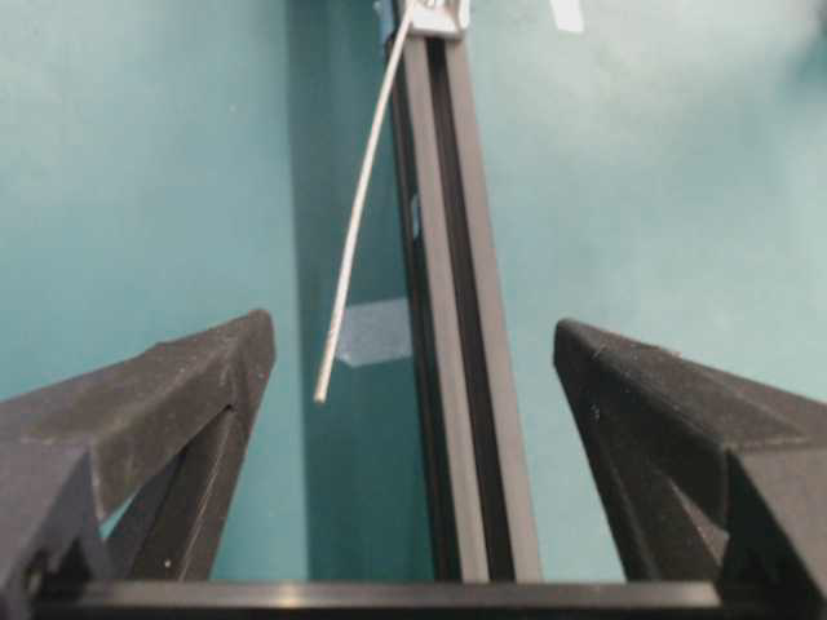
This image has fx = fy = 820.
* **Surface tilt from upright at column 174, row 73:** 90°
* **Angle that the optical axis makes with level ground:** 62°
